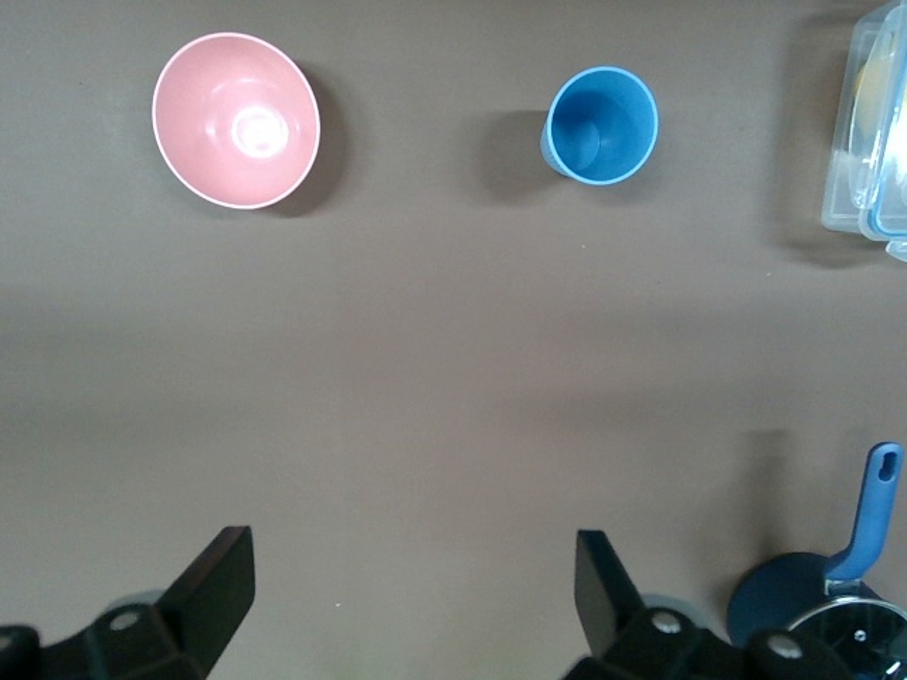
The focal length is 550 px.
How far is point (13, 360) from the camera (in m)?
0.54
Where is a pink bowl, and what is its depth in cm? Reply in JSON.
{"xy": [234, 106], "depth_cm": 47.6}
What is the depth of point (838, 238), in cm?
53.2
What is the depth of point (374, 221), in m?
0.51
